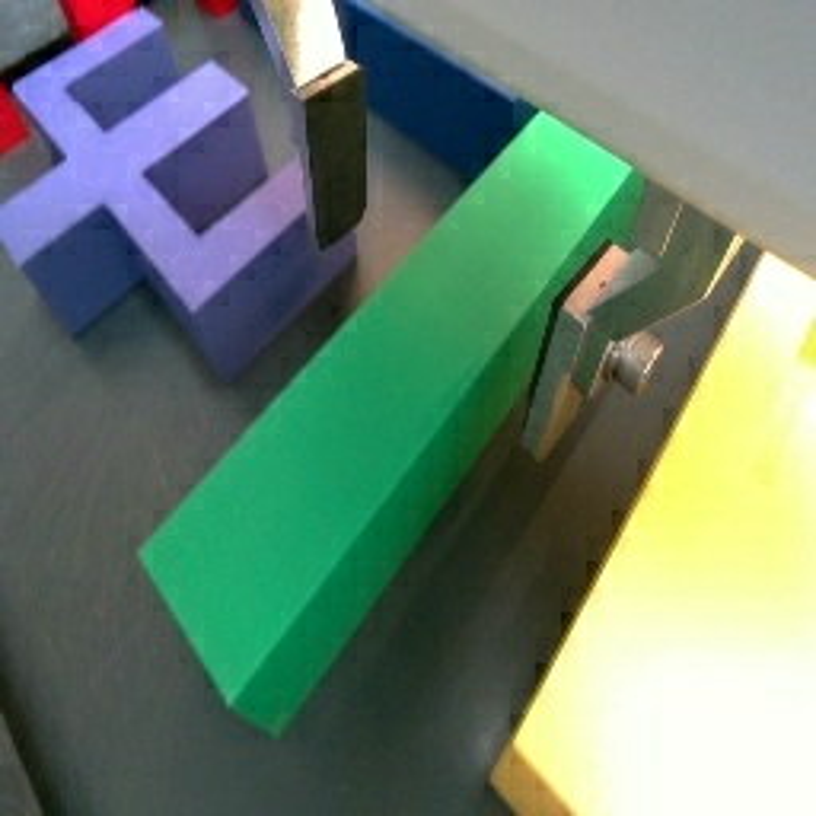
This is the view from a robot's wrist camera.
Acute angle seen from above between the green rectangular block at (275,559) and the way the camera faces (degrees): 46
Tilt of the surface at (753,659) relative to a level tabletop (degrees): 1
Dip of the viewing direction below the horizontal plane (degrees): 56
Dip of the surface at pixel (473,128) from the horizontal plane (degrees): 90
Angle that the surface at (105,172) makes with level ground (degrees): 0
